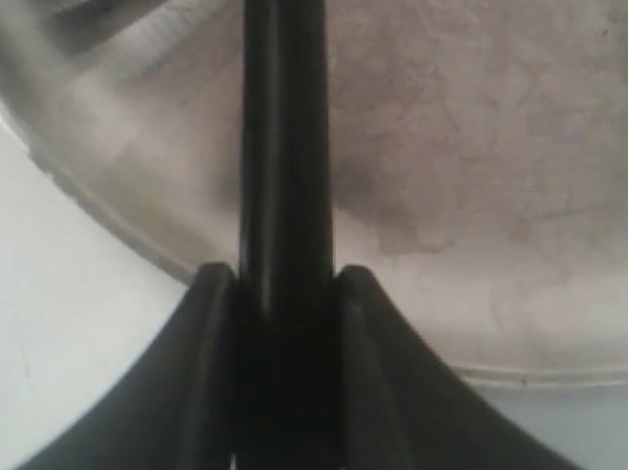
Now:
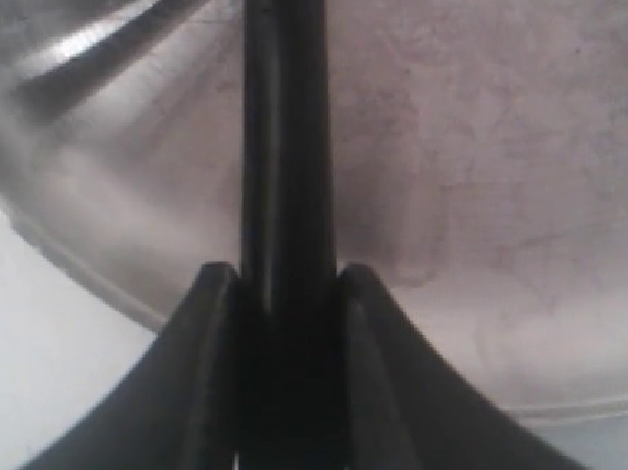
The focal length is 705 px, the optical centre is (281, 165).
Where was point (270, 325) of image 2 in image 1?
moved
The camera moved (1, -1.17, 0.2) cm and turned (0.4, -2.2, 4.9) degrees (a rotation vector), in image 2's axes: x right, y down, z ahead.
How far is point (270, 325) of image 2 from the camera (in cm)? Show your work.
In image 1: it moved, so can't triangulate
Depth by eye ≈ 12.0 cm
